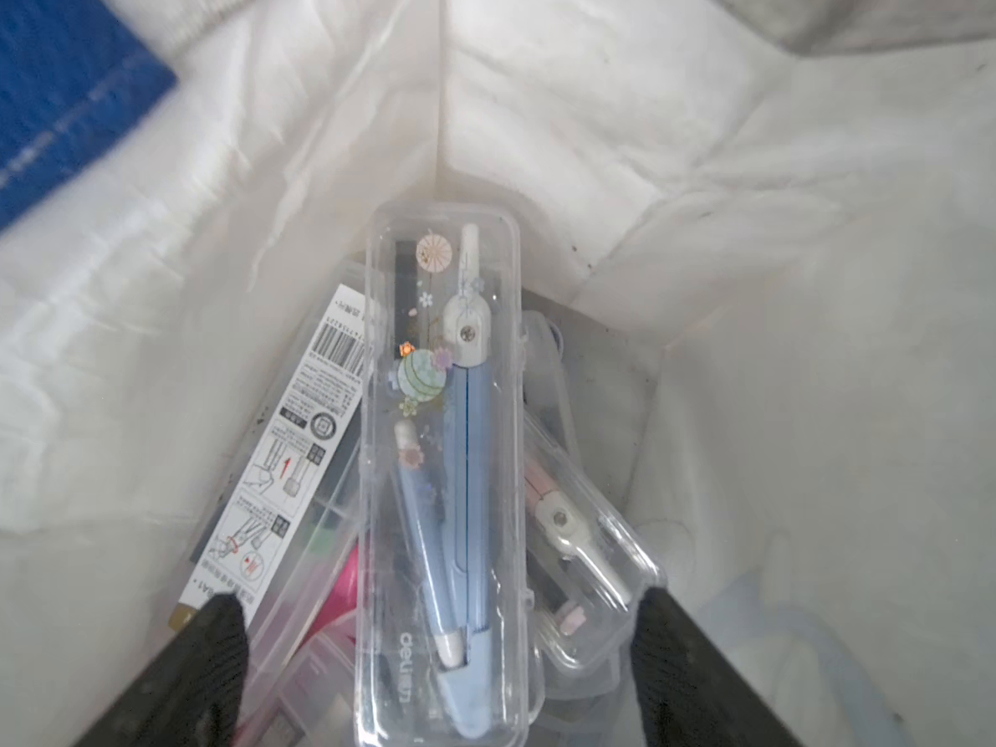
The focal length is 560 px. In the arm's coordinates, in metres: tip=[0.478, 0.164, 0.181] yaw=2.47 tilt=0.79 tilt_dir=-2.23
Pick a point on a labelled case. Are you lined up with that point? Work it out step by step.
Labelled case: pixel (299, 448)
Going straight down, the gripper lands at: (431, 587)
Offset right in the image: about -0.041 m
Offset up in the image: about 0.036 m
Image right, in the arm's axes = (cos(yaw), sin(yaw)) = (cos(2.47), sin(2.47)) = (-0.783, 0.622)
Image up, in the arm's axes = (-sin(yaw), cos(yaw)) = (-0.622, -0.783)
Move = offset right * image right + offset up * image up = -0.041 * (-0.783, 0.622) + 0.036 * (-0.622, -0.783) = (0.010, -0.054) m
Target = tip + move = (0.478, 0.164) + (0.010, -0.054) = (0.488, 0.110) m
Length of the move = sqrt(0.010^2 + (-0.054)^2) = 0.055 m
Lined up (within 0.02 m)? 0.055 >= 0.02, so no
